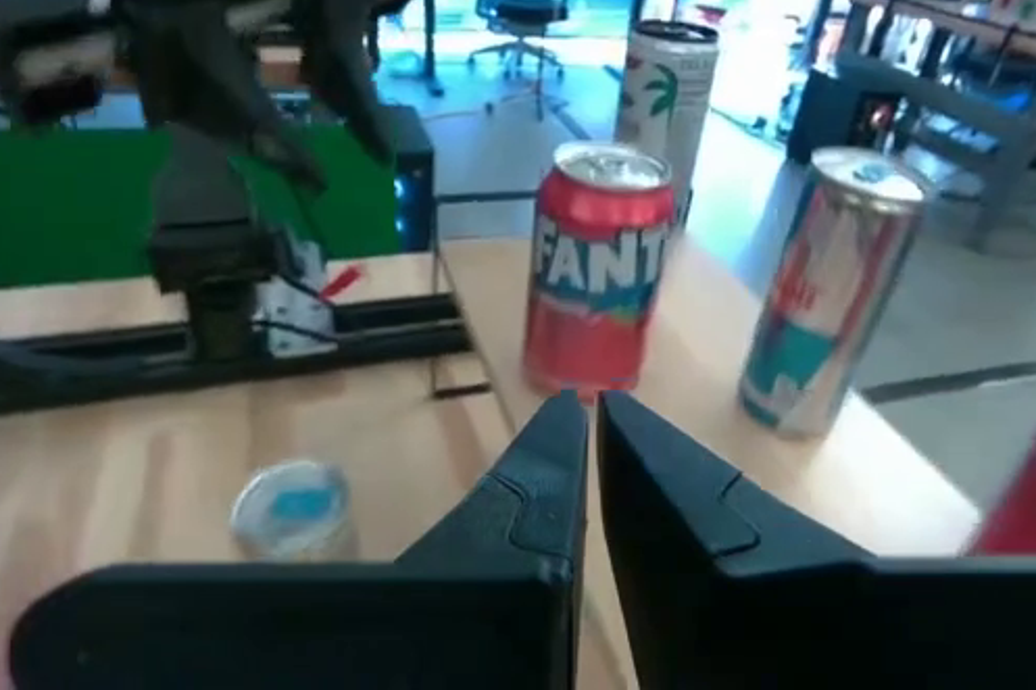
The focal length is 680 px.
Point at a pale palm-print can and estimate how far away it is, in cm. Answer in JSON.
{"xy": [672, 46], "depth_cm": 39.4}
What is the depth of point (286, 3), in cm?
28.6
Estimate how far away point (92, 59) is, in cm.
24.7
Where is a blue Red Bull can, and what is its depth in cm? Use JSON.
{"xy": [861, 203], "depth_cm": 27.4}
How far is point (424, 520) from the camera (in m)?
0.459
